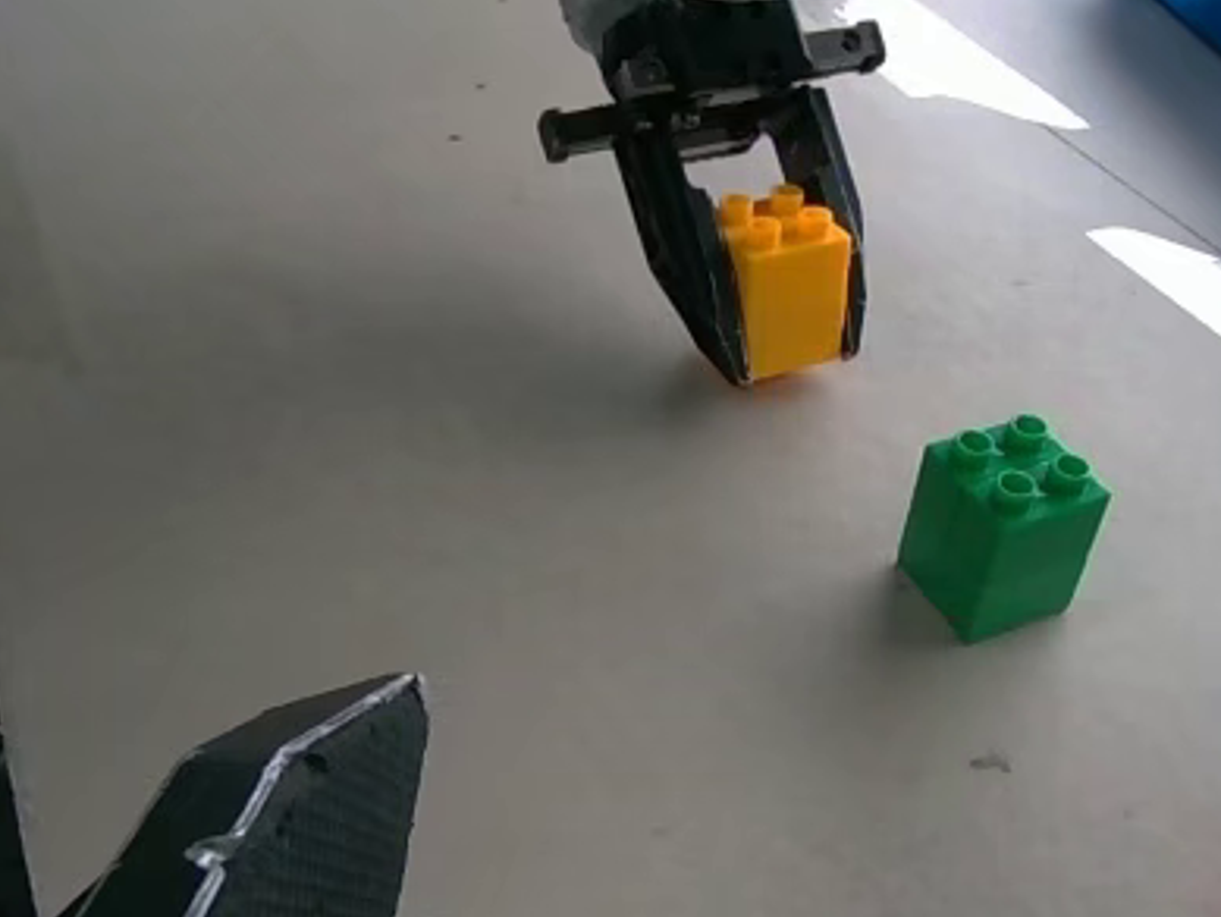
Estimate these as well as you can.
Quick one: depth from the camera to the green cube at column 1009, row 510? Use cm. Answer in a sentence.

The distance between the lens and the green cube at column 1009, row 510 is 26.1 centimeters.

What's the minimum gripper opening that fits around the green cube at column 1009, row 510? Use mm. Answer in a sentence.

The breadth of the green cube at column 1009, row 510 is about 46 millimeters.

